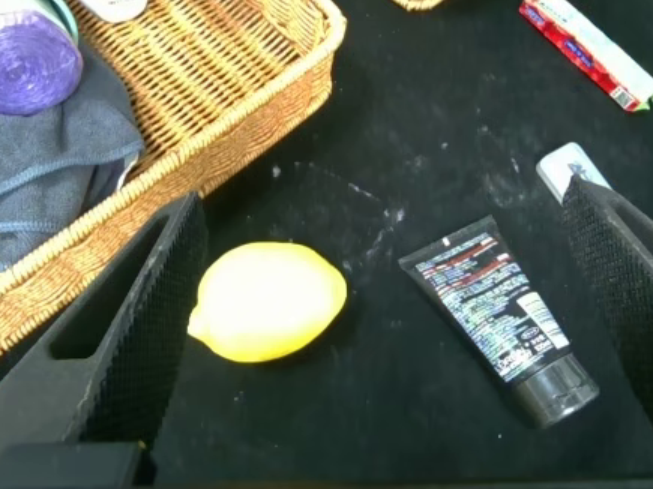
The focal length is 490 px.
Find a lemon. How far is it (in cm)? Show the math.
Position in the image: (272, 291)
Edges: (219, 355), (309, 248)
Size in the image = sqrt((309 - 219)^2 + (355 - 248)^2) = 140 px
True size: about 7.4 cm
Distance = focal length * true size / size in the image = 490 * 7.4 / 140 = 25.9 cm
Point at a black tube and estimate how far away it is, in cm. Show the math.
Position in the image: (466, 270)
Edges: (444, 238), (558, 421)
Size in the image = sqrt((558 - 444)^2 + (421 - 238)^2) = 216 px
True size: about 12.8 cm
Distance = focal length * true size / size in the image = 490 * 12.8 / 216 = 29.0 cm
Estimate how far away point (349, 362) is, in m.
0.301
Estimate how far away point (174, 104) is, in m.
0.336
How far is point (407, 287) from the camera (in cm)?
32.2
